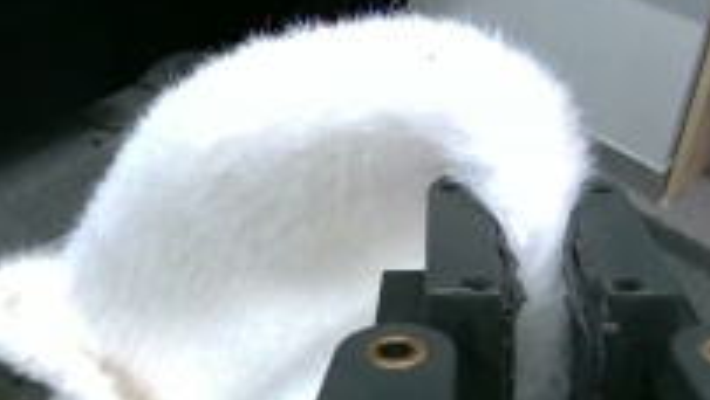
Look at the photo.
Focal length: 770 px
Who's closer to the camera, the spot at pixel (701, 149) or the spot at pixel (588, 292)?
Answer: spot at pixel (588, 292)
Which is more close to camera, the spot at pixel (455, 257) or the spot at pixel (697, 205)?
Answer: spot at pixel (455, 257)
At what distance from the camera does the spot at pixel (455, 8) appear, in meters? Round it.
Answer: 1.7
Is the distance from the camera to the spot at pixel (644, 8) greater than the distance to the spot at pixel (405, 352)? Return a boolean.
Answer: True
